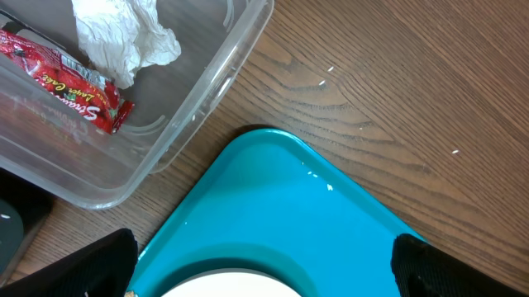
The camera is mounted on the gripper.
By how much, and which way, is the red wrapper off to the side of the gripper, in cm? Left by 13.5 centimeters
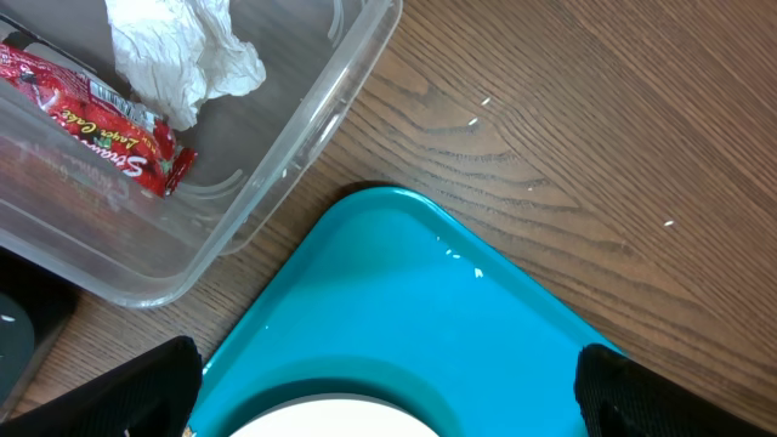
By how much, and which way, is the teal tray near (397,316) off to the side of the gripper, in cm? Right by 0.6 centimeters
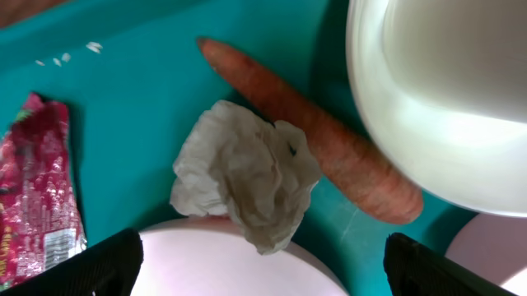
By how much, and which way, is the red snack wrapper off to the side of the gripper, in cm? Left by 14.4 centimeters
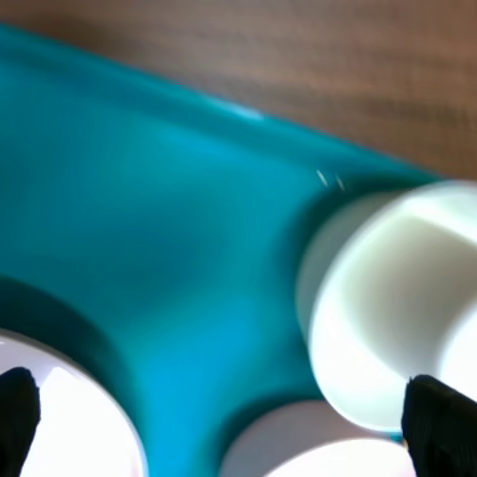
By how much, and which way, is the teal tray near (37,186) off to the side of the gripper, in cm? Left by 7.8 centimeters
